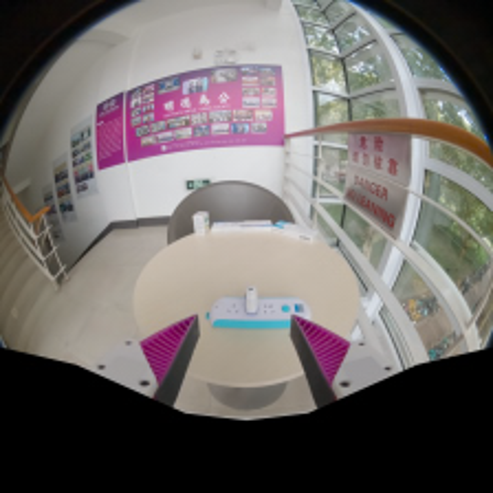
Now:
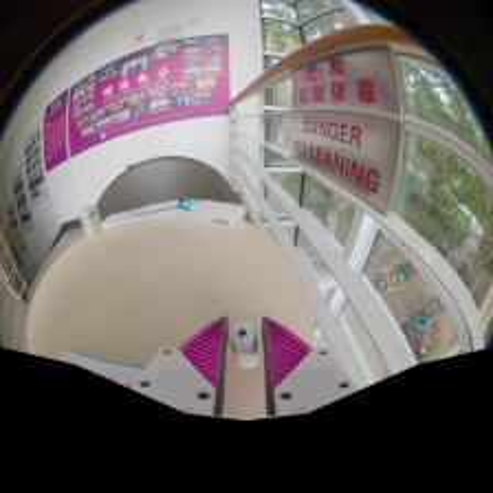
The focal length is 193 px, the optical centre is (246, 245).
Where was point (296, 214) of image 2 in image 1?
[343, 239]
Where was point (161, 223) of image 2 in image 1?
[263, 234]
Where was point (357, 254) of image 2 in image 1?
[386, 280]
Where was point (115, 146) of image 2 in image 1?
[176, 160]
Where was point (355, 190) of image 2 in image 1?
[382, 225]
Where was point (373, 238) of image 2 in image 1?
[400, 267]
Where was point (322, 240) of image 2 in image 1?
[360, 257]
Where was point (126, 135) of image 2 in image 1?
[188, 152]
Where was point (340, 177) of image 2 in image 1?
[374, 216]
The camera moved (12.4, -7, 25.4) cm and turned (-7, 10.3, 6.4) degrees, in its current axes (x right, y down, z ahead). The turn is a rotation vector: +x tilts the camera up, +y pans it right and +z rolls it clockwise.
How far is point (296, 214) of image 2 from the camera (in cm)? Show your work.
Same point in image 1: (343, 239)
Lens distortion: too large to triangulate
Depth by eye ≈ 61.3 cm
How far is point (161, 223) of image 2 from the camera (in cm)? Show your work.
Same point in image 1: (263, 234)
Lens distortion: too large to triangulate
Depth by eye ≈ 41.7 cm
